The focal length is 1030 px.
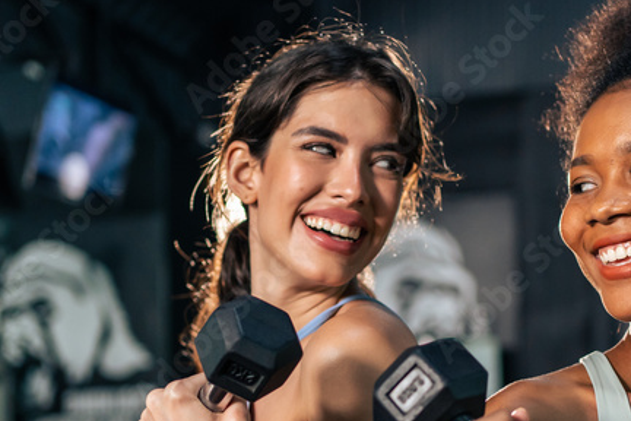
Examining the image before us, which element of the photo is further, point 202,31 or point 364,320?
point 202,31

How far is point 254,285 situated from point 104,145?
366 cm

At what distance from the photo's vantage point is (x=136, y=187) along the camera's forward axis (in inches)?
221

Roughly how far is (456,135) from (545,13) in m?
0.82

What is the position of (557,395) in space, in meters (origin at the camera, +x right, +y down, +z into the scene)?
(0.26, 0.20, 1.08)

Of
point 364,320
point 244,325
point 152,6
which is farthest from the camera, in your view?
point 152,6

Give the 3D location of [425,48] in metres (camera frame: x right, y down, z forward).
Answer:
(0.64, -0.92, 6.04)

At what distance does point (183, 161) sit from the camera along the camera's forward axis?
5.95 metres

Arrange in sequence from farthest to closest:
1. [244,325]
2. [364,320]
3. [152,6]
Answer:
[152,6]
[364,320]
[244,325]

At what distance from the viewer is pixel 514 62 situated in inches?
231

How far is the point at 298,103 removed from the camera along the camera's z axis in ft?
4.25

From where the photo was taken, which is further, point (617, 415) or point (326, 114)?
point (326, 114)

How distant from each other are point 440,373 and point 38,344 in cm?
430

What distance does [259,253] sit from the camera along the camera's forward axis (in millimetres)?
1332

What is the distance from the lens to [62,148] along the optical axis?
15.0 ft

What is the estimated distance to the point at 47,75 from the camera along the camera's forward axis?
4658mm

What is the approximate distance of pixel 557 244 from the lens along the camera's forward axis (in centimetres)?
563

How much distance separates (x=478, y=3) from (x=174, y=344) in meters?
2.56

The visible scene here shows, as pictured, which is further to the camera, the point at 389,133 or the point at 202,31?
the point at 202,31

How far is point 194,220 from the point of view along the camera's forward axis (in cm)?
610

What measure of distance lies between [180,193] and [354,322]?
4814mm

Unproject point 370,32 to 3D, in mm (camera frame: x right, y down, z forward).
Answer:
(310, -983, 5916)

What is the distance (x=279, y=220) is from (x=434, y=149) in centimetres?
58
